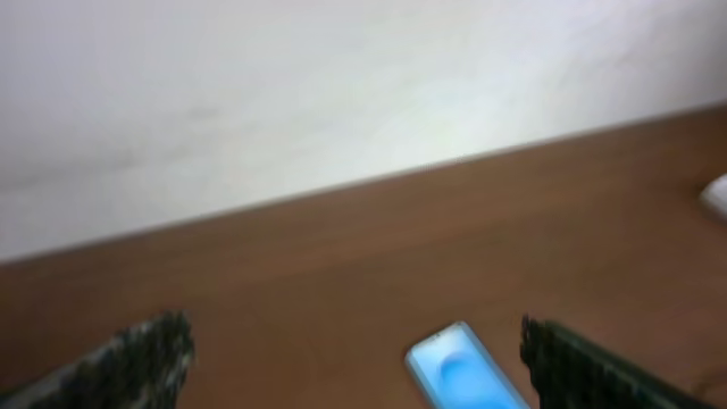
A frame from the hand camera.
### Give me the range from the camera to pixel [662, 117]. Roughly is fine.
69 centimeters

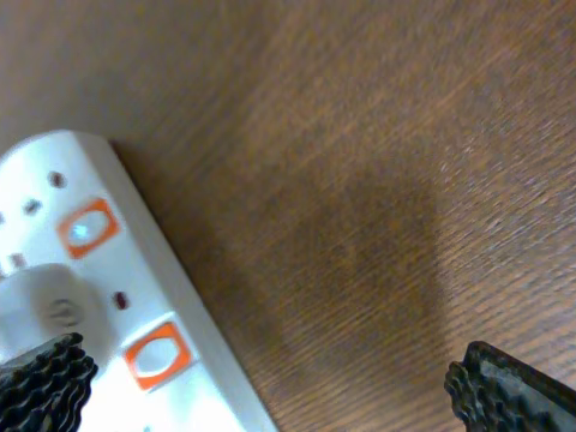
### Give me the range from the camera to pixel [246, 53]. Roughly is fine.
15 centimeters

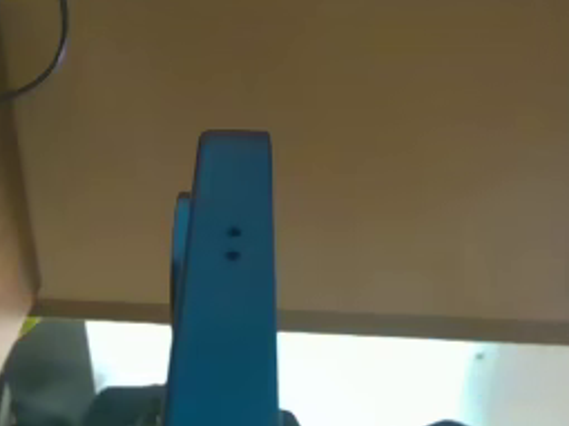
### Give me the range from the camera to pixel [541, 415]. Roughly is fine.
255 centimeters

